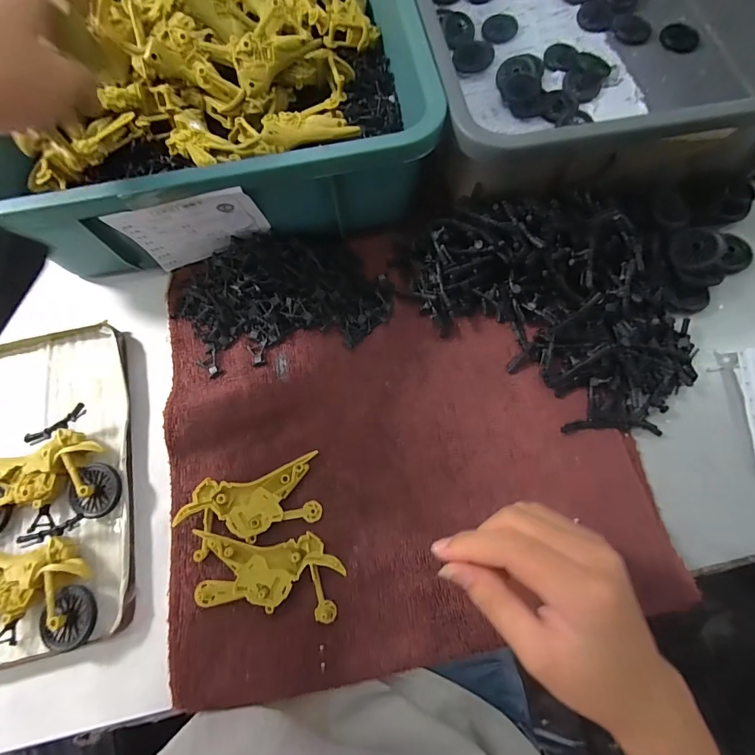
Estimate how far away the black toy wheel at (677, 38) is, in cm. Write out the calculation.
Edge pixels: (659, 38), (700, 38)
True size ≈ 4.5 cm
Size in pixels = 700 - 659 = 41 px
Focal length ≈ 390 px
Depth = focal length · true size / size in pixels = 390 · 4.5 / 41 = 42.8 cm
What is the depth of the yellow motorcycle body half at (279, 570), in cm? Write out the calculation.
Edge pixels: (202, 546), (342, 564)
True size ≈ 9.8 cm
Size in pixels = √((342 - 202)² + (564 - 546)²) = 141 px
Depth = focal length · true size / size in pixels = 390 · 9.8 / 141 = 27.1 cm
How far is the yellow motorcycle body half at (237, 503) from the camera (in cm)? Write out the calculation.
Edge pixels: (173, 527), (317, 451)
True size ≈ 11.8 cm
Size in pixels = √((317 - 173)² + (527 - 451)²) = 163 px
Depth = focal length · true size / size in pixels = 390 · 11.8 / 163 = 28.2 cm
